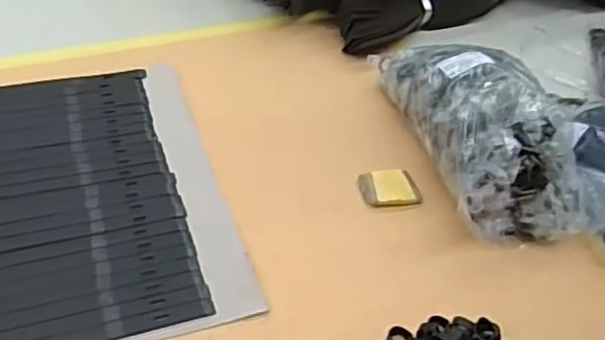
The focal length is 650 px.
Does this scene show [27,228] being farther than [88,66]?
No

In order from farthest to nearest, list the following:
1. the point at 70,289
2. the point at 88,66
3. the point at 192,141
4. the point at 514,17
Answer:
1. the point at 514,17
2. the point at 88,66
3. the point at 192,141
4. the point at 70,289

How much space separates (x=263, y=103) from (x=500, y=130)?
266mm

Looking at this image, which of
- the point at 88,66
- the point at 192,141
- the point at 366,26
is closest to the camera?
the point at 192,141

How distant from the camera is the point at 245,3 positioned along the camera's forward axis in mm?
926

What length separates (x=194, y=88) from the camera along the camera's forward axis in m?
0.75

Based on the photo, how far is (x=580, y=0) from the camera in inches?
39.78

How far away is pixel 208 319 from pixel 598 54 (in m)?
0.66

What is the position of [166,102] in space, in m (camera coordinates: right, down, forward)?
(-0.155, -0.077, 0.732)

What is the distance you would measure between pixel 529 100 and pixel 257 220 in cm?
28.4

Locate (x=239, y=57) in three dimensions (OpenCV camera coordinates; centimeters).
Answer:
(-7.9, -14.1, 80.7)

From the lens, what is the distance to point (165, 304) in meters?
0.54

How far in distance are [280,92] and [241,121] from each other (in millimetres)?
69

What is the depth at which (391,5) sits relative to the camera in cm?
85.8

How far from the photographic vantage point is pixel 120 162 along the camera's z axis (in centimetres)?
64.9

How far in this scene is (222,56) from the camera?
804 millimetres

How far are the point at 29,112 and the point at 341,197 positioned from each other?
349 millimetres

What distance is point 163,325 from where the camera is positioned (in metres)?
0.52

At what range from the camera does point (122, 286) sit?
54.4 centimetres

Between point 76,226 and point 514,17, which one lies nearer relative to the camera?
point 76,226

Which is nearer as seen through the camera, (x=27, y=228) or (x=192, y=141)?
(x=27, y=228)

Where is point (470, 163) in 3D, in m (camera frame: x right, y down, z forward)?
(0.156, -0.006, 0.610)

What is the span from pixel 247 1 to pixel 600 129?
1.664 ft
